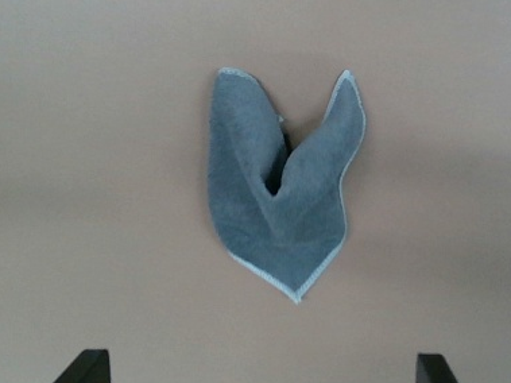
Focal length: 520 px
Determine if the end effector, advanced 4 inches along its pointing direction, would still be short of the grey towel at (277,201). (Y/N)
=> Y
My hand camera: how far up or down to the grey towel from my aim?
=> Up: 0.5 inches
